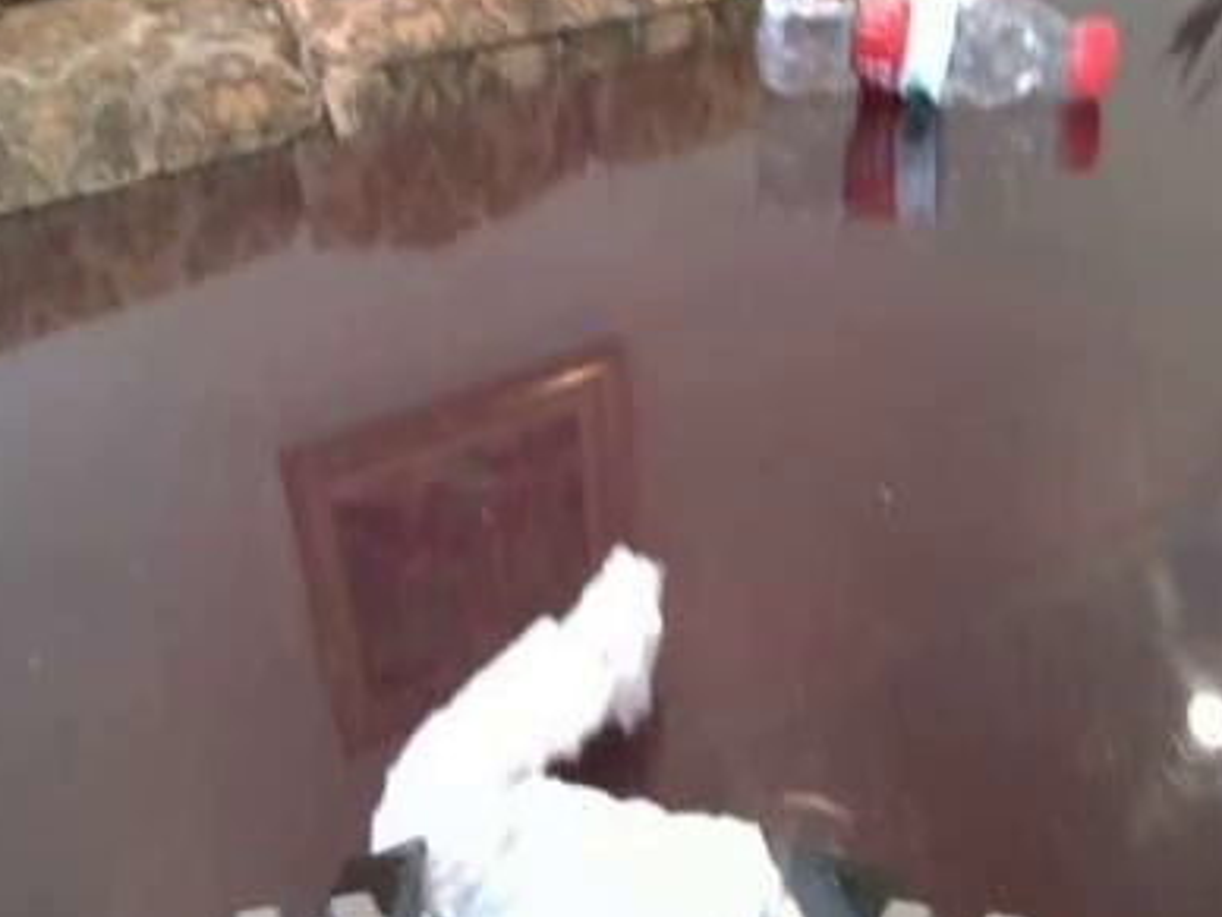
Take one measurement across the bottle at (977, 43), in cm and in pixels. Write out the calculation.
Real size ≈ 21.0 cm
Edge pixels: (759, 29), (1114, 52)
Apparent size = √((1114 - 759)² + (52 - 29)²) = 356 px
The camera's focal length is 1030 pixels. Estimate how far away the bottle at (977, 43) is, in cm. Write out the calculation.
Depth = focal length · real size / apparent size = 1030 · 21.0 / 356 = 60.8 cm
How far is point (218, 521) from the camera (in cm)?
41.4
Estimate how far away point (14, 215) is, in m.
0.97
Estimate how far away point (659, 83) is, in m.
0.74
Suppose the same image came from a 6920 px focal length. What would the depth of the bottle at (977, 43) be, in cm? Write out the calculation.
Depth = focal length · real size / apparent size = 6920 · 21.0 / 356 = 408.2 cm
